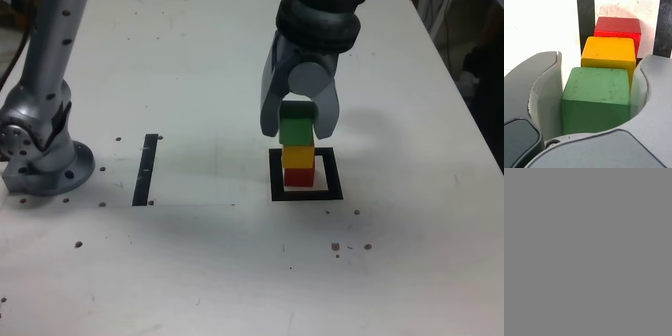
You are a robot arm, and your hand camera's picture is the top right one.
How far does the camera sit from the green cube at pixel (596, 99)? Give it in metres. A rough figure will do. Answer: 0.12
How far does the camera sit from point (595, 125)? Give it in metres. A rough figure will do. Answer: 0.12
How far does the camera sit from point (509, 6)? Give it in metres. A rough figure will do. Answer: 0.22
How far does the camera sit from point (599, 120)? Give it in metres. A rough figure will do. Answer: 0.12
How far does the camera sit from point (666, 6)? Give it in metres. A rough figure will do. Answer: 0.20
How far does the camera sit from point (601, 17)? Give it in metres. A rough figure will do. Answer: 0.21
